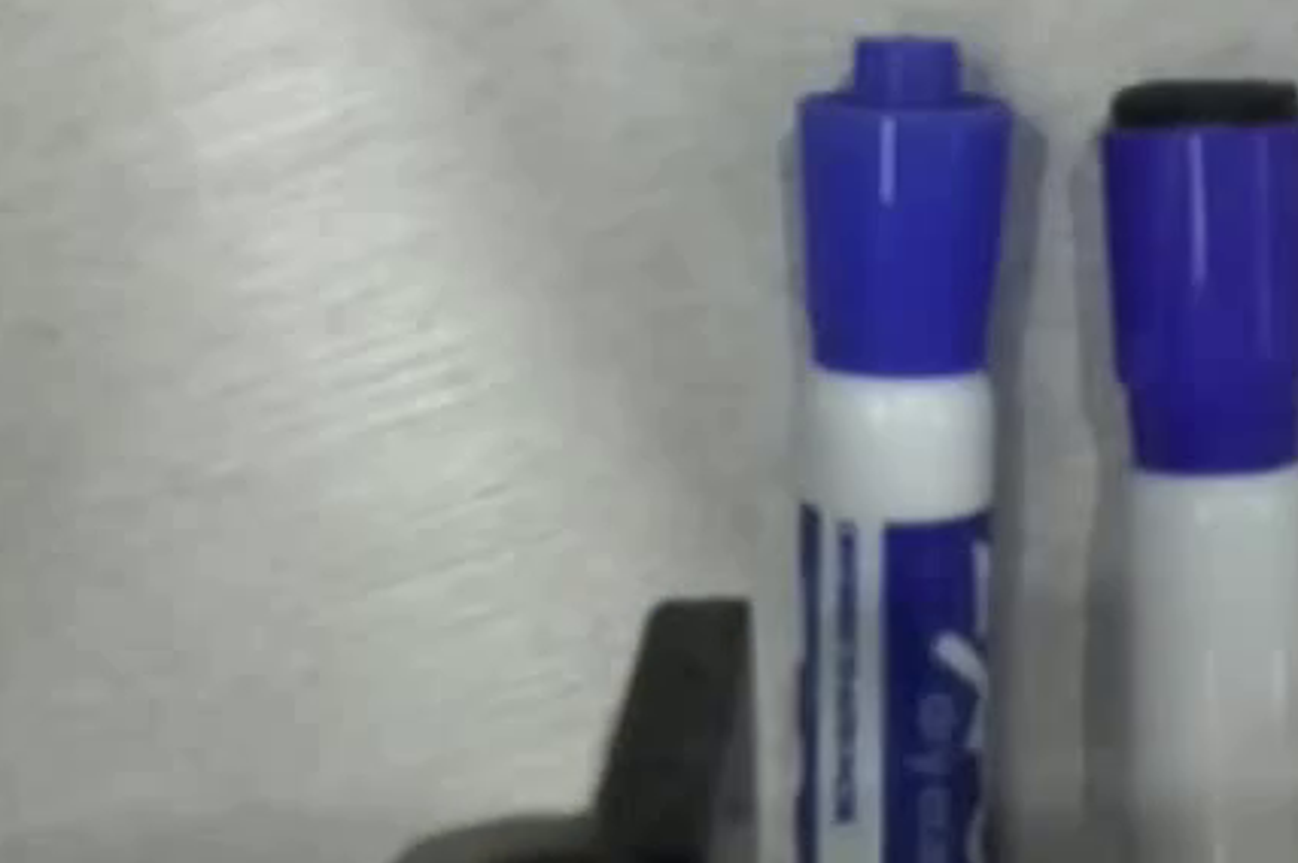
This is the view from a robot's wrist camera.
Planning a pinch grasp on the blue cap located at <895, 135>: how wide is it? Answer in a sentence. The estimated width of the blue cap located at <895, 135> is 0.7 in.
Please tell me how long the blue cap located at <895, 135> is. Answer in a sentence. The span of the blue cap located at <895, 135> along its longest direction is 1.1 in.
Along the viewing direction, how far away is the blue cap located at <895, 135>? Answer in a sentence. The distance between the camera and the blue cap located at <895, 135> comes out to 7.2 in.
